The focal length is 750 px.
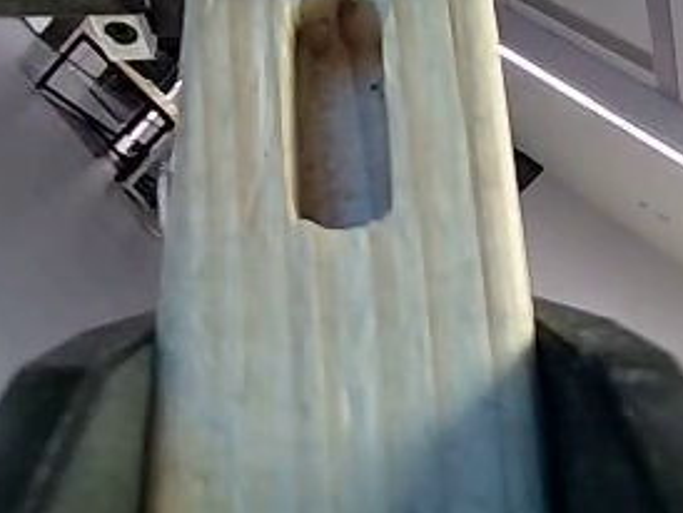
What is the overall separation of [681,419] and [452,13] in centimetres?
5.6

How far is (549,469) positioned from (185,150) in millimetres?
53

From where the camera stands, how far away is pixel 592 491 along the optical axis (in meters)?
0.066

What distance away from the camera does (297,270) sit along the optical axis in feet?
0.271

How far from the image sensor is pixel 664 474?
0.189 ft

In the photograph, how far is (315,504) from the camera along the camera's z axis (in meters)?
0.075

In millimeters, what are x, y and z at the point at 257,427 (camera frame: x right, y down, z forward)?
(-8, 17, 77)

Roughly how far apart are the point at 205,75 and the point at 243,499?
0.161 ft

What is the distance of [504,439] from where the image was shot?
7.4 cm

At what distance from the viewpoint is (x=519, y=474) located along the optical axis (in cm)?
7.3

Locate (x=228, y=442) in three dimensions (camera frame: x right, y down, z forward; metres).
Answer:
(-0.011, 0.018, 0.077)

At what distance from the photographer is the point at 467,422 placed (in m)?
0.075

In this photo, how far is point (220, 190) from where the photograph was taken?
0.283 ft

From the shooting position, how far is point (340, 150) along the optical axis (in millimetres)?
92

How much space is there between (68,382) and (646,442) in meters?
0.051

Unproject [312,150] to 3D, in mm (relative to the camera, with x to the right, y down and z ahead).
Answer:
(-3, -13, 92)

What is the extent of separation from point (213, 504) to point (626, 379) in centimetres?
4.1

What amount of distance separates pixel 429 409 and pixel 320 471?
0.012 m
